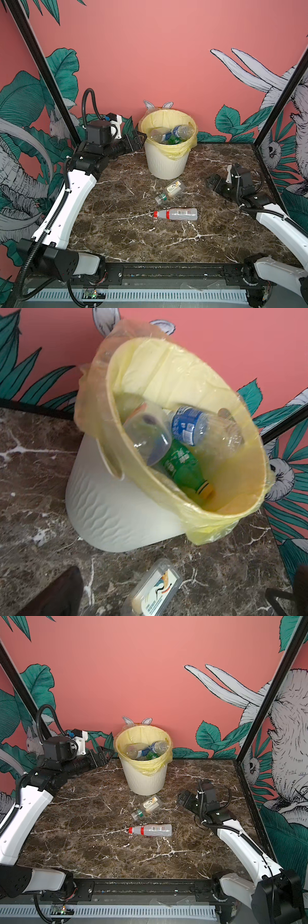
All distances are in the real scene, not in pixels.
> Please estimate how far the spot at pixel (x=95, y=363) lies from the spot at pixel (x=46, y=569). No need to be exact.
13 inches
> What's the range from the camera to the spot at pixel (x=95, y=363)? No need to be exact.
9 inches
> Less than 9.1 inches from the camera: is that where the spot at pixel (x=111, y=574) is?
No
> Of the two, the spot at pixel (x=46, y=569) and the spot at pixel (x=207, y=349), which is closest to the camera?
The spot at pixel (x=46, y=569)
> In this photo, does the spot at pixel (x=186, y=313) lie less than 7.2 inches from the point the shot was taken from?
No
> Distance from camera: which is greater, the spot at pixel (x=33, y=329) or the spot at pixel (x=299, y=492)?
The spot at pixel (x=299, y=492)
